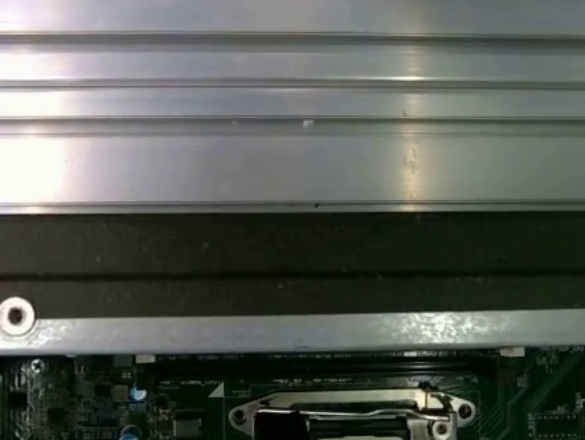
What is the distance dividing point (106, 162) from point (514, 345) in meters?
0.204

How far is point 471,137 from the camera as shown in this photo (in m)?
0.259

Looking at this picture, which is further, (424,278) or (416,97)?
(416,97)

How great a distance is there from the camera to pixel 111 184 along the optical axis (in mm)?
237

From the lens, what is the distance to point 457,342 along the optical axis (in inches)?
2.90

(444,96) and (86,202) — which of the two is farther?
(444,96)

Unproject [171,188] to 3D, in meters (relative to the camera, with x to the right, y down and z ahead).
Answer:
(-0.056, -0.014, 0.241)

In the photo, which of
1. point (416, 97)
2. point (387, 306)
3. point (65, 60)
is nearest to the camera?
point (387, 306)

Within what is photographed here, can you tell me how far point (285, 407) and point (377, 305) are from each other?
15.8 centimetres

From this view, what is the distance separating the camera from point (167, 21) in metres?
0.239

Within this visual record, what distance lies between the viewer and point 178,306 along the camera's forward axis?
0.224ft

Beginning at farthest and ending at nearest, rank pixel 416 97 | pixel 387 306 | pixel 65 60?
pixel 416 97 > pixel 65 60 > pixel 387 306

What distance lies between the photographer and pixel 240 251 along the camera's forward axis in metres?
0.068

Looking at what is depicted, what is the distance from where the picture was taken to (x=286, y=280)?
70 mm

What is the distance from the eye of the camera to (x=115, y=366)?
0.207m

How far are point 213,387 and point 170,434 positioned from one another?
0.025 meters

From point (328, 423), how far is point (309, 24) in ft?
0.581

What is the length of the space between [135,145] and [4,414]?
128 millimetres

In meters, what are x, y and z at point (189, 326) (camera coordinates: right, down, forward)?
(-0.014, 0.014, 0.069)

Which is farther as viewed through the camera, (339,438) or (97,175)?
(97,175)

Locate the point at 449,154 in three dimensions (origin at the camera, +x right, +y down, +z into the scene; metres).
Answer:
(0.074, -0.031, 0.258)

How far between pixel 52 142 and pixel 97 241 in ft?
0.631

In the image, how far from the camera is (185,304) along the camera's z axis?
0.224ft
